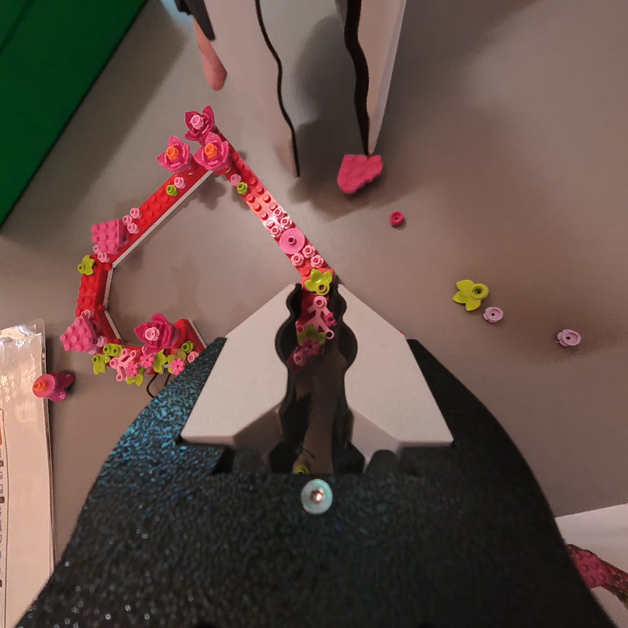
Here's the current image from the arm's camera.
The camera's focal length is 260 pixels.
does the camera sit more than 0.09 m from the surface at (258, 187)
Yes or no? yes
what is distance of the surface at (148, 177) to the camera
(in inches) The camera is 8.1 in from the surface at (148, 177).
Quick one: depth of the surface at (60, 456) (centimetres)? That's 19.5 cm.
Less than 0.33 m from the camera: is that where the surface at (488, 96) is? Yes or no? yes
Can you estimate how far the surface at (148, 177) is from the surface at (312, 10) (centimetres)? Close to 16.7 cm.
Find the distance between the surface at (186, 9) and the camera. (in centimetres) Its depth is about 11.2 cm.
